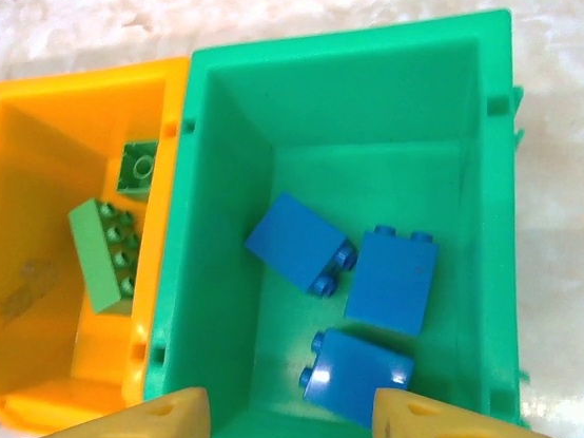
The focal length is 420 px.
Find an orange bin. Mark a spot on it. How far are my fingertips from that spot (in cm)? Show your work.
Where the fingertips would meet: pixel (291, 409), depth ≈ 9.3 cm
Orange bin: pixel (25, 185), depth ≈ 22.2 cm
Forward = object depth − fingertip depth = 22.2 − 9.3 = 12.9 cm
Right of the fingertips ≈ -14.3 cm
Down from the fingertips ≈ -7.2 cm
Distance = √(forward² + right² + down²) = √(12.9² + (-14.3)² + (-7.2)²) = 20.6 cm
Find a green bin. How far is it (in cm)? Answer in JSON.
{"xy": [226, 206], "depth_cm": 18.3}
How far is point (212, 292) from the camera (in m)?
0.174
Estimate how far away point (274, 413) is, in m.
0.208
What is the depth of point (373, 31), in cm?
14.7
